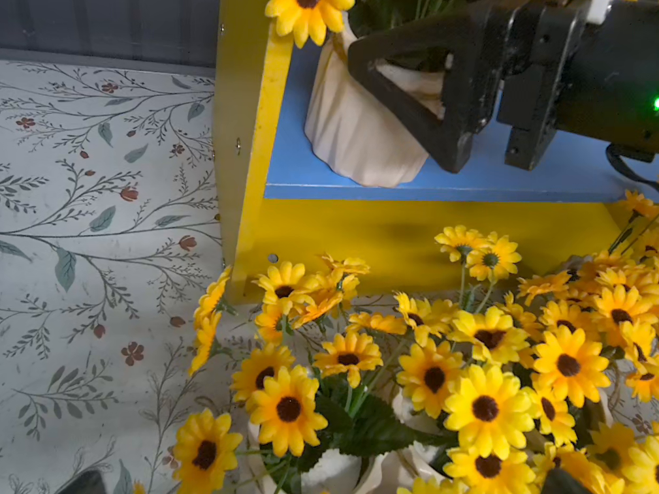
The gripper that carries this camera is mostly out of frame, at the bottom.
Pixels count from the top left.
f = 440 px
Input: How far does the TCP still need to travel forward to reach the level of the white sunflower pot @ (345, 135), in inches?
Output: Still 8.0 inches.
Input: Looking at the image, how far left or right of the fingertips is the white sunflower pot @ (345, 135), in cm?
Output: Looks like 1.5 centimetres to the right.
